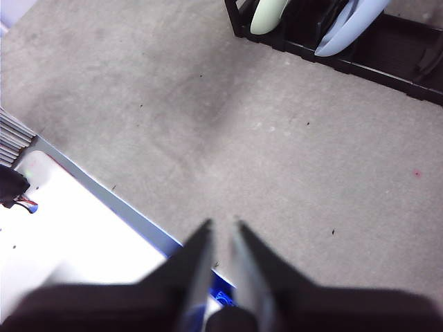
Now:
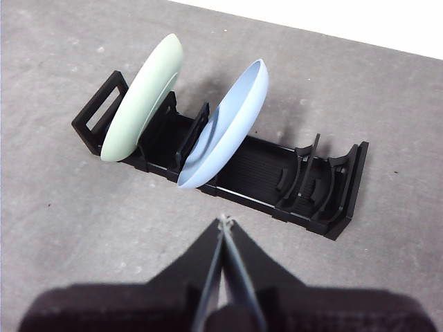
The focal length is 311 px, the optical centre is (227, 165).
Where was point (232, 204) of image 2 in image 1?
[364, 81]
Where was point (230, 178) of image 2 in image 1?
[367, 56]
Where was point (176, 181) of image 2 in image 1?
[310, 57]
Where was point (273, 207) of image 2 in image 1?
[411, 82]
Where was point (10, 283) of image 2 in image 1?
[173, 130]
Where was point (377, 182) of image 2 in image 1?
out of view
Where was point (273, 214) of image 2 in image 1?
[408, 92]
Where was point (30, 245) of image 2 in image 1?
[187, 104]
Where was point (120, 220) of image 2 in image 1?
[258, 90]
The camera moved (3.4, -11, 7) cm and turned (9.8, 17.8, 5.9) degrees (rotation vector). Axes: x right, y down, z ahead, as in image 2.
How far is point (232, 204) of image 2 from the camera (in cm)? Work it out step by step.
Match in image 1: (364, 81)
Lens distortion: small
Corrected for the turn = (364, 81) rotated by (-9.8, -17.8, -5.9) degrees = (252, 133)
Disparity in y = 133 - 204 = -71 px
Pixels from centre = 133 - 165 = -32 px
Depth = (focal length * move down - pixels from centre * move ahead) / disparity = (311 * (-11) - (-32) * 7) / (-71) = (-3421 - (-224)) / (-71) = -3197 / (-71) = 45.0 cm
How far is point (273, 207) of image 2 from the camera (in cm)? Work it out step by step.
Match in image 1: (411, 82)
Lens distortion: small
Corrected for the turn = (411, 82) rotated by (-9.8, -17.8, -5.9) degrees = (289, 132)
Disparity in y = 132 - 207 = -75 px
Pixels from centre = 132 - 165 = -33 px
Depth = (focal length * move down - pixels from centre * move ahead) / disparity = (311 * (-11) - (-33) * 7) / (-75) = (-3421 - (-231)) / (-75) = -3190 / (-75) = 42.5 cm
